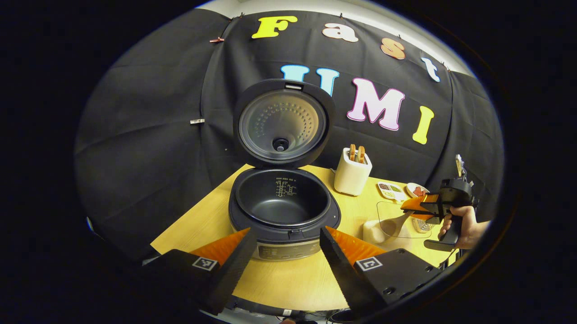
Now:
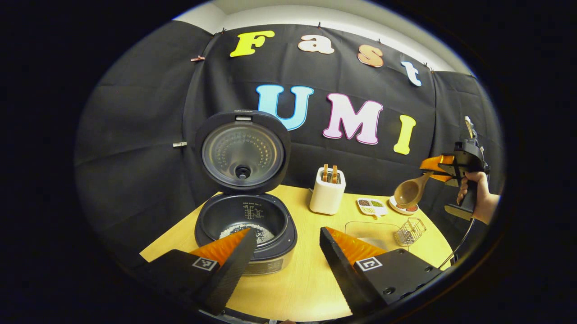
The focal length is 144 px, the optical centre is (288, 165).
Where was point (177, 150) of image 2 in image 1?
[195, 127]
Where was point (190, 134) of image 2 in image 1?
[209, 111]
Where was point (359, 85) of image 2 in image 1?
[382, 73]
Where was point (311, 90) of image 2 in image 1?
[336, 73]
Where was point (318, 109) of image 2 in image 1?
[343, 91]
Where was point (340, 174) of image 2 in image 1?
[365, 155]
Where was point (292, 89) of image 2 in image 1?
[318, 70]
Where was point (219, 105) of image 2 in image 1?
[241, 83]
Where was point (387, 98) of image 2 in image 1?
[409, 88]
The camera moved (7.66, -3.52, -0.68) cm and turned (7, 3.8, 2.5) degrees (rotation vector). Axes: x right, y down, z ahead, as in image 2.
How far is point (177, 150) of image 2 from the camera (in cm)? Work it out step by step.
In image 1: (195, 127)
Lens distortion: too large to triangulate
Depth by eye ≈ 74.7 cm
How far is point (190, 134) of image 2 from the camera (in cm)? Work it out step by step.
In image 1: (209, 111)
Lens distortion: too large to triangulate
Depth by eye ≈ 79.8 cm
